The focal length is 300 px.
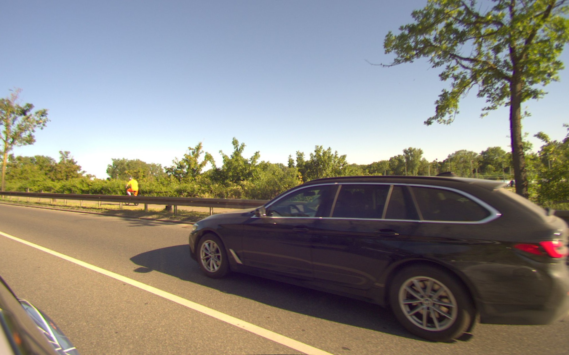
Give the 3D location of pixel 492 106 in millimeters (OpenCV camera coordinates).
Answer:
(5325, -1704, 7418)

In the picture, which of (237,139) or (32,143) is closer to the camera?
(237,139)

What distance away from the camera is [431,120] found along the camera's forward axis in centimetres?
829

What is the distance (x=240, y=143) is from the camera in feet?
65.3

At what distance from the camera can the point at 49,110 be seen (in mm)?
29159

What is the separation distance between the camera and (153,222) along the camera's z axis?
10.5 meters

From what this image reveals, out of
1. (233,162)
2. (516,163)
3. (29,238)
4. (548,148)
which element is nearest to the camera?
(516,163)

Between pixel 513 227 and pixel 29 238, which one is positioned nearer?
pixel 513 227

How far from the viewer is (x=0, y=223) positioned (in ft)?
35.1

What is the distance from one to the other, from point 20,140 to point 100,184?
1027 centimetres

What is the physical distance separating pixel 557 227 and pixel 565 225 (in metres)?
0.05

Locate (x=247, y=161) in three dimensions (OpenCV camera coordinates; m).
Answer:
(-1.92, -0.90, 17.70)

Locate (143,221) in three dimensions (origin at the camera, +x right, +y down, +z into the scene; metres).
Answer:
(-4.98, 1.58, 10.81)

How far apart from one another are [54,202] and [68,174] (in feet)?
55.2

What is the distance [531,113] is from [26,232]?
13.5 meters

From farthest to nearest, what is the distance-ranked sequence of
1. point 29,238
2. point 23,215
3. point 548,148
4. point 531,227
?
point 23,215 → point 548,148 → point 29,238 → point 531,227

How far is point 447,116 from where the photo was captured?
8256 millimetres

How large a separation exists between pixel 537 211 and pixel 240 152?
1845 centimetres

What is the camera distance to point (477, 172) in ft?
9.46

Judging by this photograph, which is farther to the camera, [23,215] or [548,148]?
[23,215]

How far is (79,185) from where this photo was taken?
83.2 feet

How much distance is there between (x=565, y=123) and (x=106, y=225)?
14.9 meters

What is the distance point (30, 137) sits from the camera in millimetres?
28315
